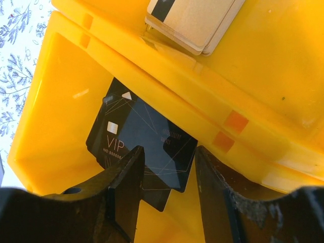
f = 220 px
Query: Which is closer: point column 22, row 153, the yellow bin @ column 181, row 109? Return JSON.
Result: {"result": "yellow bin @ column 181, row 109"}
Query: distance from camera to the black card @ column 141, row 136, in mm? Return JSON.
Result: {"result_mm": 178}
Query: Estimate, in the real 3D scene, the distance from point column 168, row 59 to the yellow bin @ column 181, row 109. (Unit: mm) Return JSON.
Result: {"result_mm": 22}
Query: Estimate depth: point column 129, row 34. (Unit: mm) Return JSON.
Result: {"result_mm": 103}
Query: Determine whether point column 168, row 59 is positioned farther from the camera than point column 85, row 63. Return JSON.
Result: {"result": false}
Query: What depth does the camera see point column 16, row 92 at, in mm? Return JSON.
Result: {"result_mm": 316}
